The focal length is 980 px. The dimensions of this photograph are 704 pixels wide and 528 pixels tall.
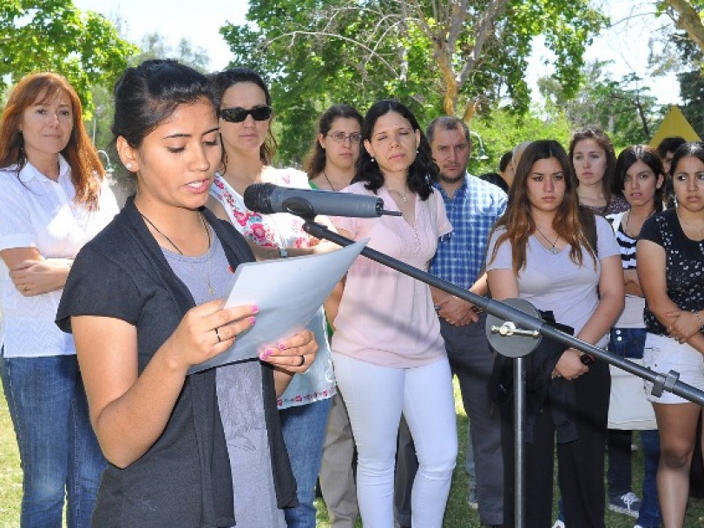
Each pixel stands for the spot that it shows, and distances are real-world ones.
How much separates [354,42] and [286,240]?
18.8 m

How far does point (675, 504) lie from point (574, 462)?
2.06 feet

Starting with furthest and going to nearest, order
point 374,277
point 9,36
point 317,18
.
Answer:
point 317,18
point 9,36
point 374,277

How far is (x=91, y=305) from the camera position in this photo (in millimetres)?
2153

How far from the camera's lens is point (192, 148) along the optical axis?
91.3 inches

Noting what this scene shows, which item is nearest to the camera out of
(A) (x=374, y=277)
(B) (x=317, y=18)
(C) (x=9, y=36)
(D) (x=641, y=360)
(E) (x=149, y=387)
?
(E) (x=149, y=387)

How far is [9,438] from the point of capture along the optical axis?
299 inches

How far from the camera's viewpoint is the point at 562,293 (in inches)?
194

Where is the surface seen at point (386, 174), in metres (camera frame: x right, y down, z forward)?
(0.18, -0.45, 5.02)

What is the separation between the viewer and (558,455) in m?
4.93

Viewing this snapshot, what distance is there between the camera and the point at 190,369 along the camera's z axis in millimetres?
2105

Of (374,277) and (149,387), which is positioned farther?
(374,277)

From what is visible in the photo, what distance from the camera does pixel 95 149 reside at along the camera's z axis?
14.7 ft

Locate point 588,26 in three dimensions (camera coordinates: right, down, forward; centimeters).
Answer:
(604, -605, 2498)

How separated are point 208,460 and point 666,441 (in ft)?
10.9

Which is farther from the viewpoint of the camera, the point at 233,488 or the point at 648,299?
the point at 648,299

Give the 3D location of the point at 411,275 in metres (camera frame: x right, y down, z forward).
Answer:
(0.15, 0.03, 2.45)

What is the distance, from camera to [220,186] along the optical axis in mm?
3830

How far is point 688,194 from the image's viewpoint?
4965mm

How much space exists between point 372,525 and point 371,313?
3.27ft

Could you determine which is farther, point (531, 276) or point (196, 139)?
point (531, 276)

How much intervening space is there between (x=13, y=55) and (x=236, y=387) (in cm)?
1723

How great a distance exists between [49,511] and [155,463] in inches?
79.8
